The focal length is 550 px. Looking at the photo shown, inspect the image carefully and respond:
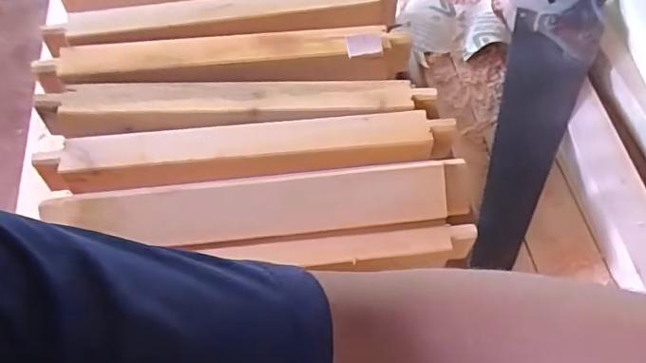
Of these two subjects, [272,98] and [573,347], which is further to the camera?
[272,98]

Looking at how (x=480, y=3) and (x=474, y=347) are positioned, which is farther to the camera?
(x=480, y=3)

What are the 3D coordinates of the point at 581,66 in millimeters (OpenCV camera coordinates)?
(324, -143, 687)

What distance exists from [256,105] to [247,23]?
109 millimetres

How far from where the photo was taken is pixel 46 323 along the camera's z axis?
0.707ft

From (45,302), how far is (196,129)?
29.7 centimetres

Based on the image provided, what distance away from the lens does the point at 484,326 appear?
0.270 metres

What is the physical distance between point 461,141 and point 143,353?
53.3 centimetres

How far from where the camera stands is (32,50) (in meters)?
2.156

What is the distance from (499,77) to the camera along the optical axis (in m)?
0.734

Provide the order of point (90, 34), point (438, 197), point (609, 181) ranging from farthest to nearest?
point (609, 181) > point (90, 34) > point (438, 197)

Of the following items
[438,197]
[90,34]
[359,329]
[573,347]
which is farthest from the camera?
[90,34]

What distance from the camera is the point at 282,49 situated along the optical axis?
1.822 feet

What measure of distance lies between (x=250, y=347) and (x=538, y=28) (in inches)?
24.89

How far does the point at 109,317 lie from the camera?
22.8 centimetres

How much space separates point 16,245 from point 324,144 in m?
0.305

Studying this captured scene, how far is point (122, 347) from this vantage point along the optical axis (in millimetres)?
229

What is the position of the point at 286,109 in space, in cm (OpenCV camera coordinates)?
(-3.4, -6.7, 51.5)

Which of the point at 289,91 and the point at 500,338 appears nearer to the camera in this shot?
the point at 500,338

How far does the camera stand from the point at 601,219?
0.602 meters

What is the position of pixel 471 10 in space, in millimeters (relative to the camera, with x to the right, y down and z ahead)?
(220, -252, 809)

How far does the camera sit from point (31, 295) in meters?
0.217

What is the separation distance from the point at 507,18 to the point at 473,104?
13.9 centimetres
